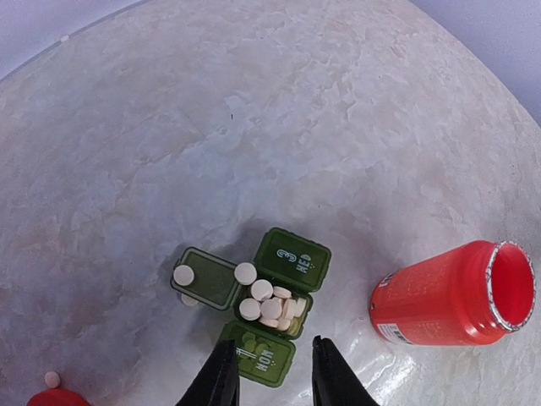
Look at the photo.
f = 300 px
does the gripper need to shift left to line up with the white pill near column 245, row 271 Yep
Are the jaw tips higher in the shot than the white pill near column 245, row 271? Nope
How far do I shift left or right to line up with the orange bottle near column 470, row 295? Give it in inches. 3.3 in to the right
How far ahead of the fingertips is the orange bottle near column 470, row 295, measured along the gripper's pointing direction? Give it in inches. Around 0.5 in
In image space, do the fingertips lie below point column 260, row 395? Nope
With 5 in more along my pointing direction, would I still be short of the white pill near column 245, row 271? Nope
